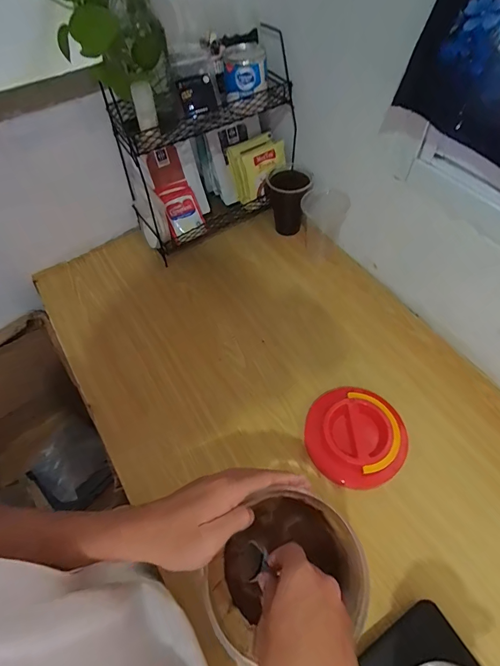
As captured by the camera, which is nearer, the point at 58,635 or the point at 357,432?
the point at 58,635

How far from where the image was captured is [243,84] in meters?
0.607

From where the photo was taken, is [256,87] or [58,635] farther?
[256,87]

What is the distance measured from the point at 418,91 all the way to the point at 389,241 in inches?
10.66

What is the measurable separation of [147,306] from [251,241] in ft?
0.813

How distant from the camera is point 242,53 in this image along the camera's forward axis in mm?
621

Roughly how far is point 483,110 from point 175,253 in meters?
0.545

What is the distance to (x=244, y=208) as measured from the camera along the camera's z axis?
30.52 inches

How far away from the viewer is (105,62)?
1.798 ft

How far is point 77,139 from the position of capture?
2.090ft

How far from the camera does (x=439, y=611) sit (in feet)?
1.370

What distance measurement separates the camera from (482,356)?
1.939 ft

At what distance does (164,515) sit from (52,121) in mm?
586

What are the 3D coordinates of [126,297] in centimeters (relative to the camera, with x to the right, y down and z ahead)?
(-24.2, -6.9, 74.3)

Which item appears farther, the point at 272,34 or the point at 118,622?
the point at 272,34

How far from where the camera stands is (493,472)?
1.820 ft

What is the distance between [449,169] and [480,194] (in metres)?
0.058

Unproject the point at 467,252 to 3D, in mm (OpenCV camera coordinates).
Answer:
(304, -112, 533)

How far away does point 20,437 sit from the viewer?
1032 millimetres

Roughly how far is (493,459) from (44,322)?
857mm

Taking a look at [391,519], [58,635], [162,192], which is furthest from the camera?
[162,192]

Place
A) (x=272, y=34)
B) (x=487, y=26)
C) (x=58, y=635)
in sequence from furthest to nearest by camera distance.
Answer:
(x=272, y=34) > (x=487, y=26) > (x=58, y=635)

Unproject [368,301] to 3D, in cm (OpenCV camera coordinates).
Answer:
(21.3, -5.8, 68.5)
